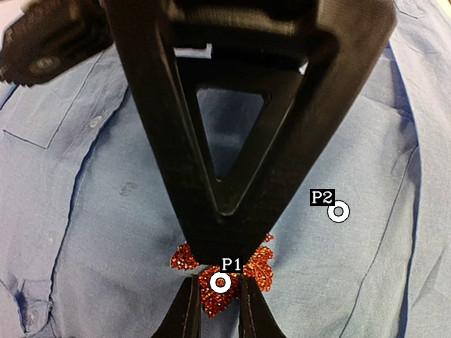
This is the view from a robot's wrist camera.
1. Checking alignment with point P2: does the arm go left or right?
Right.
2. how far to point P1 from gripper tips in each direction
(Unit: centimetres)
0.1 cm right / 1.0 cm up / 0.4 cm back.
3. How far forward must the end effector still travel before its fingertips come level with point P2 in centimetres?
2.1 cm.
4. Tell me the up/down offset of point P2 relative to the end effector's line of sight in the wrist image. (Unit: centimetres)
2.4 cm up.
